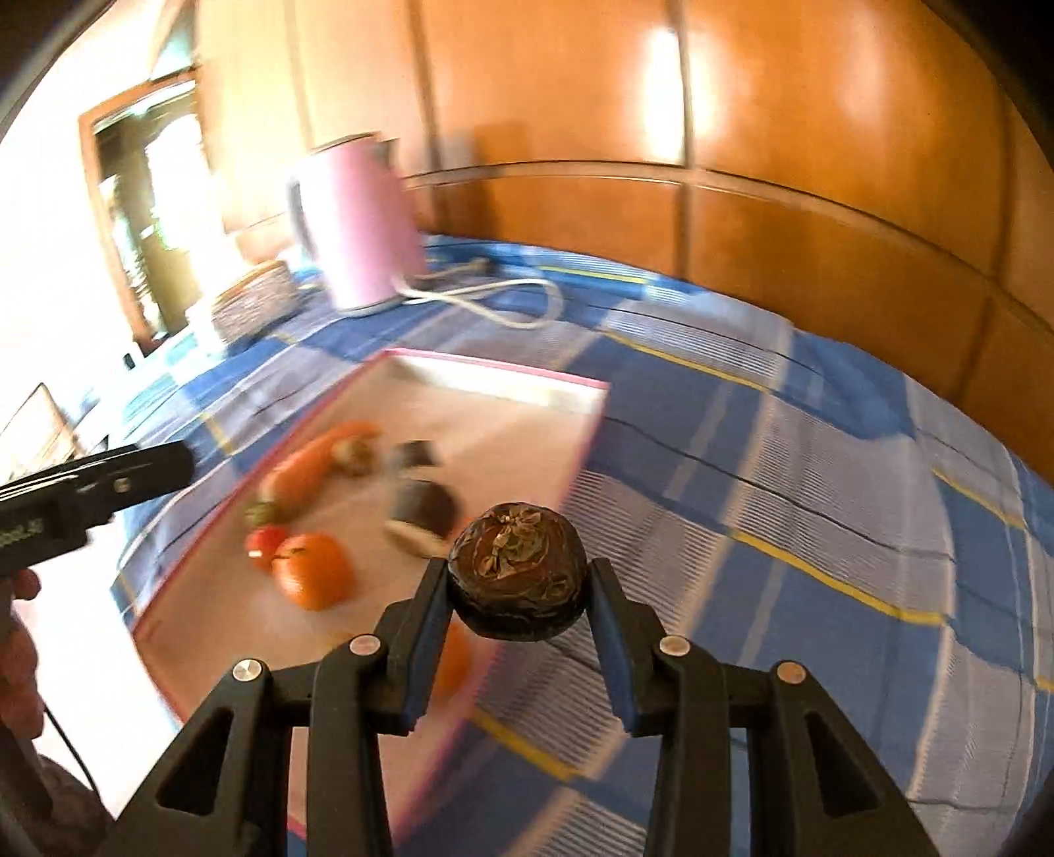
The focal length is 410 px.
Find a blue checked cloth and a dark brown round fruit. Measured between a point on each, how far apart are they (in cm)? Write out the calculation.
Blue checked cloth: pixel (770, 486), depth ~ 22.7 cm
Dark brown round fruit: pixel (518, 572), depth ~ 10.7 cm
Gap across the image ~ 16.5 cm
Depth gap = 22.7 - 10.7 = 12.0 cm
Straight-line distance = sqrt(gap across the image**2 + depth gap**2) = sqrt(16.5**2 + 12.0**2) = 20.4 cm
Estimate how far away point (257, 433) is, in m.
0.309
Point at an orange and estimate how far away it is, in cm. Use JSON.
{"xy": [313, 572], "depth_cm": 16.9}
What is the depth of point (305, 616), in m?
0.182
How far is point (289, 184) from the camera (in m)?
0.396
